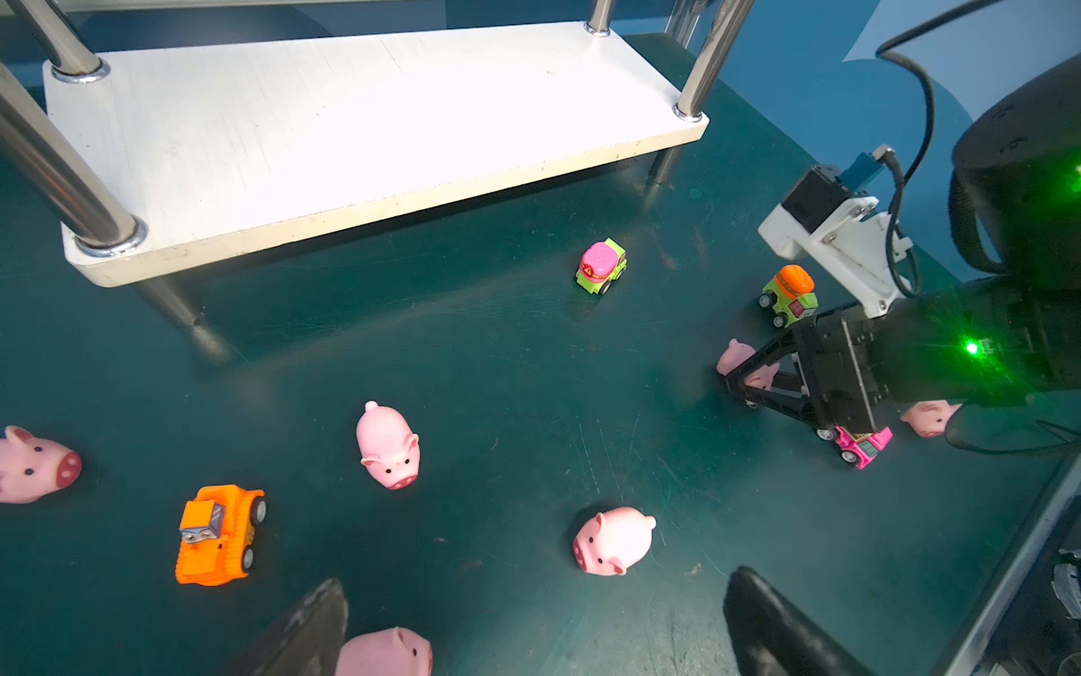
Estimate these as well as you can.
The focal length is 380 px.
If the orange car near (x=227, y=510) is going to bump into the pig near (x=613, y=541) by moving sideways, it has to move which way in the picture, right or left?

right

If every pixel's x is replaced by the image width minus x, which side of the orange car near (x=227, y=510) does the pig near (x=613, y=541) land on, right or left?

left

